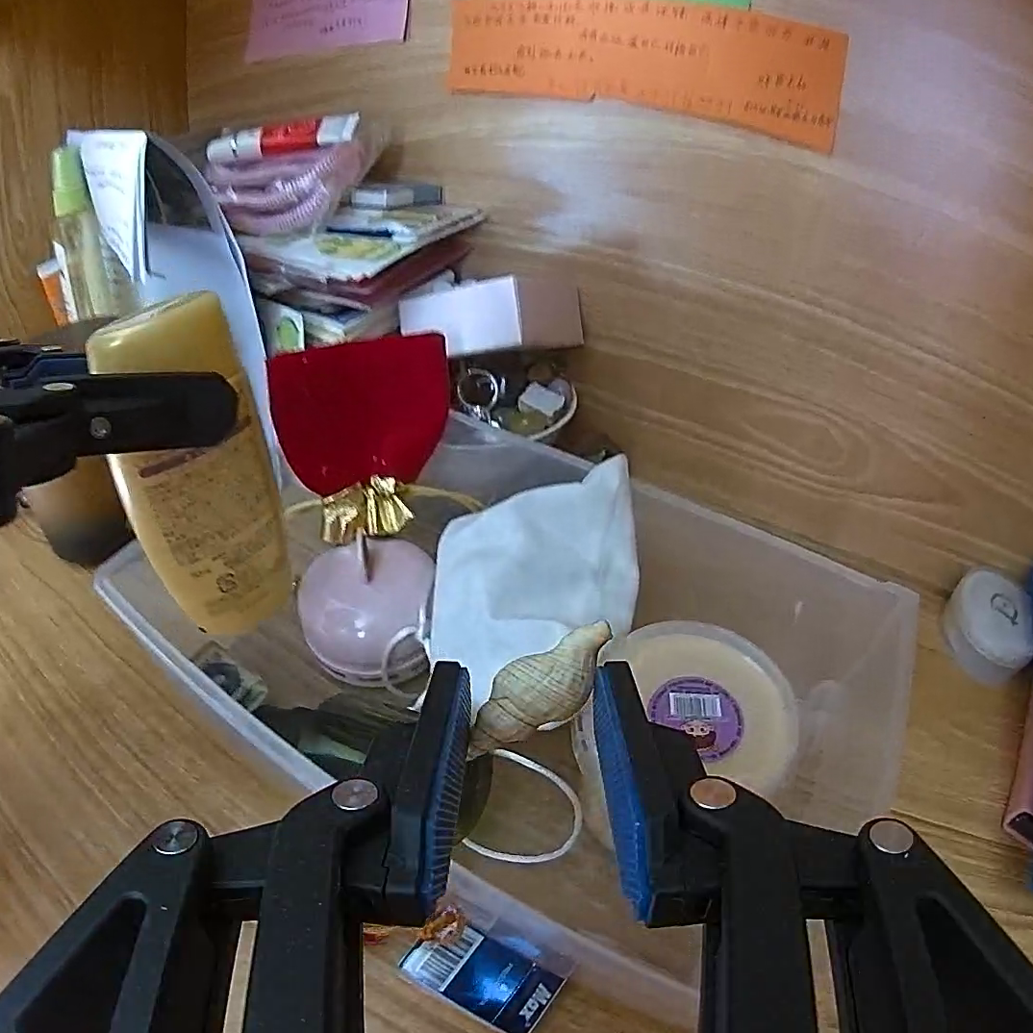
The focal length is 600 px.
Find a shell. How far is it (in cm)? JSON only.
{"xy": [541, 687], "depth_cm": 11.8}
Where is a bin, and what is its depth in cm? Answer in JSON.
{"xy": [872, 658], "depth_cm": 19.8}
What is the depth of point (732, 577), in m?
0.221
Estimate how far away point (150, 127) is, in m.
0.311
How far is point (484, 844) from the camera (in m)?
0.188
